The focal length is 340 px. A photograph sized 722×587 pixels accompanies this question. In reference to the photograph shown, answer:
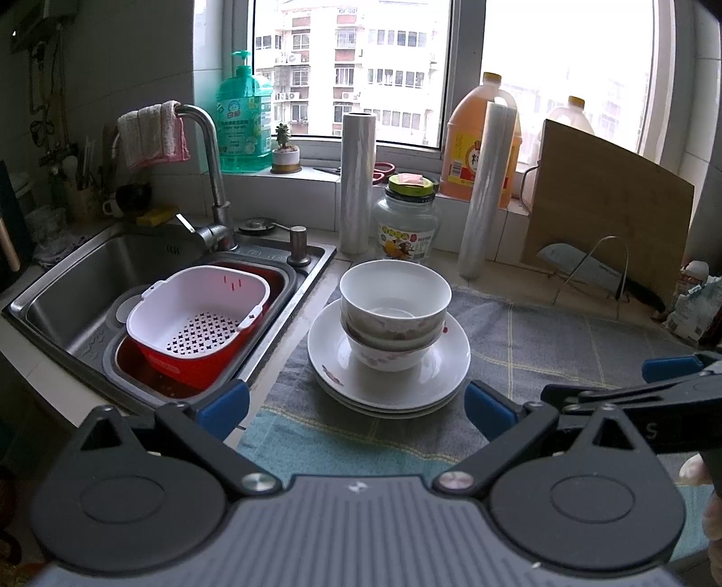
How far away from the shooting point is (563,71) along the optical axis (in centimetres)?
45.4

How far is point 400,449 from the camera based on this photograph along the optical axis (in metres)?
0.30

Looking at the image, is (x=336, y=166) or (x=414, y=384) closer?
(x=414, y=384)

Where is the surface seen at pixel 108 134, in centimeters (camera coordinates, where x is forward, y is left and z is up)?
(64.2, 67.9, 45.6)

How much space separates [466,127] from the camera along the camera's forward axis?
1.664 feet

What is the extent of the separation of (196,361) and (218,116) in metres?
0.55

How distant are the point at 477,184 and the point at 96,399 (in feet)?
2.05

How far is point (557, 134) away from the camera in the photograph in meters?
0.43

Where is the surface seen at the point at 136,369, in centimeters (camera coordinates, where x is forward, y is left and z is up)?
(39.7, 31.5, -9.7)

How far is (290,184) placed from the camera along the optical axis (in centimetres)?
65.1

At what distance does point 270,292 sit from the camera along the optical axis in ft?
1.73

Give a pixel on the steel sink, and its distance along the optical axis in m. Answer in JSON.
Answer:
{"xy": [80, 279], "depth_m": 0.607}

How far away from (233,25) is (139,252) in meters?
0.61

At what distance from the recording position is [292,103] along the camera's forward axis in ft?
2.25

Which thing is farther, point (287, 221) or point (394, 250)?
point (287, 221)

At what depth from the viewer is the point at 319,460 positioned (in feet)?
0.96

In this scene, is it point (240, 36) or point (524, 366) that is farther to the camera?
point (240, 36)

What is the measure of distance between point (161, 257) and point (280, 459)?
0.63m
